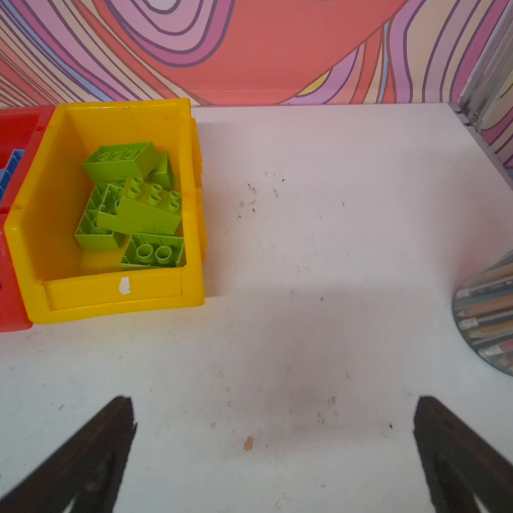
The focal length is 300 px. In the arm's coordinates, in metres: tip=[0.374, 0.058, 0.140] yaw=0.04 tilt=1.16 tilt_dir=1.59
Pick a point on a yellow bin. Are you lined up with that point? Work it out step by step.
Yellow bin: at (74, 284)
Where the gripper would land if it went straight down: (263, 465)
Gap right in the image ≈ -0.138 m
Gap up in the image ≈ 0.093 m
Image right, in the arm's axes = (cos(yaw), sin(yaw)) = (cos(0.04), sin(0.04)) = (0.999, 0.040)
Image up, in the arm's axes = (-sin(yaw), cos(yaw)) = (-0.040, 0.999)
Move = gap right · image right + gap up · image up = -0.138 · (0.999, 0.040) + 0.093 · (-0.040, 0.999) = (-0.142, 0.087) m
Target = tip + move = (0.374, 0.058) + (-0.142, 0.087) = (0.232, 0.145) m
Length of the move = √((-0.142)² + 0.087²) = 0.167 m
Lined up (within 0.02 m)? 0.167 ≥ 0.02, so no
